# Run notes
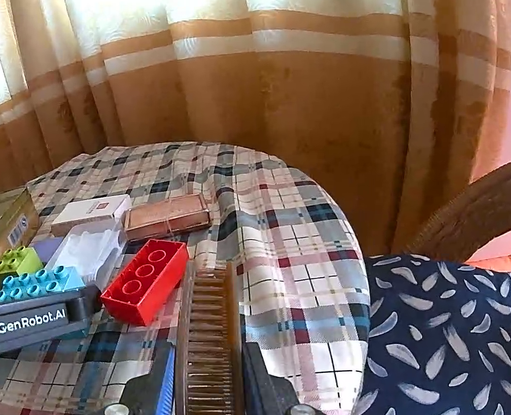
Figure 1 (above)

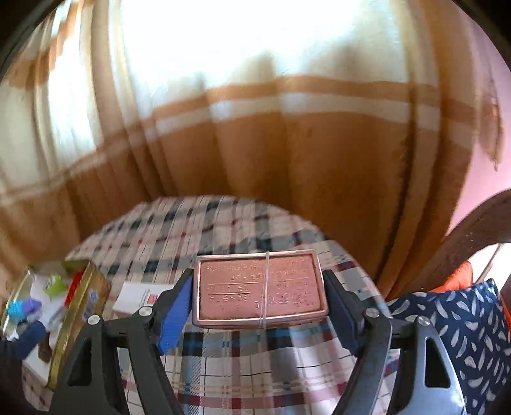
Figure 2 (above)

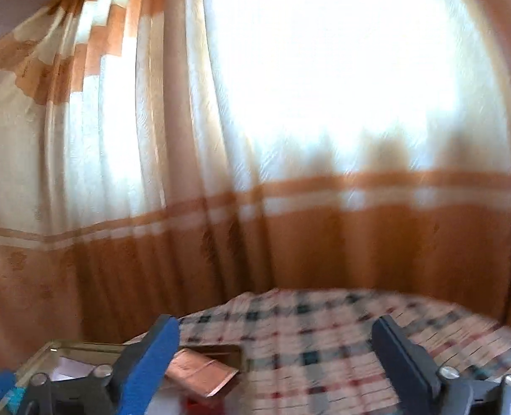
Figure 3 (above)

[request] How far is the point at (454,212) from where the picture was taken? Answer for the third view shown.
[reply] 37.9 cm
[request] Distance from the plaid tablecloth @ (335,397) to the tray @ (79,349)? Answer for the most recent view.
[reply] 32.1 cm
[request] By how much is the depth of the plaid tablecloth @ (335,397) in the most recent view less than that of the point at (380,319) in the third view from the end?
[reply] 5.5 cm
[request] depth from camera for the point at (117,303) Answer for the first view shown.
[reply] 16.9 cm
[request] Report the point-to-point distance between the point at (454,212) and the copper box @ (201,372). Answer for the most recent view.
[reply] 48.7 cm
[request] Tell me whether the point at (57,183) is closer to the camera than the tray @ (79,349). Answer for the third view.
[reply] no
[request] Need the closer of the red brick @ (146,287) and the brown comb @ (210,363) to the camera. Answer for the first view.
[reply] the brown comb
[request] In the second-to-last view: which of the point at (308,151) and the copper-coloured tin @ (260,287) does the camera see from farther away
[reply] the point at (308,151)
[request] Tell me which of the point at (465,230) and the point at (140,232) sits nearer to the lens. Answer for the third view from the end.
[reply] the point at (140,232)
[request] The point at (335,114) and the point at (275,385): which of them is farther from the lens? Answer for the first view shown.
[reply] the point at (335,114)
